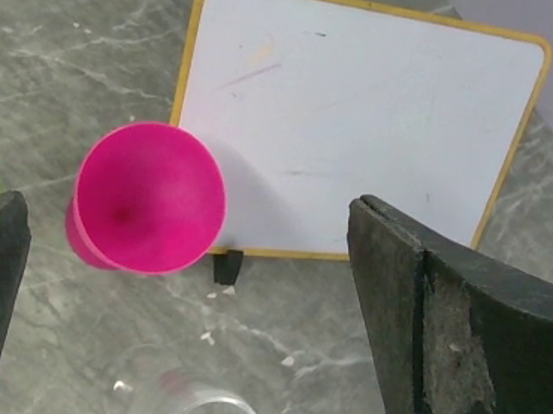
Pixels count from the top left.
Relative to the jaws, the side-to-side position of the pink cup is 41 mm to the left.
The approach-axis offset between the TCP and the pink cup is 145 mm.
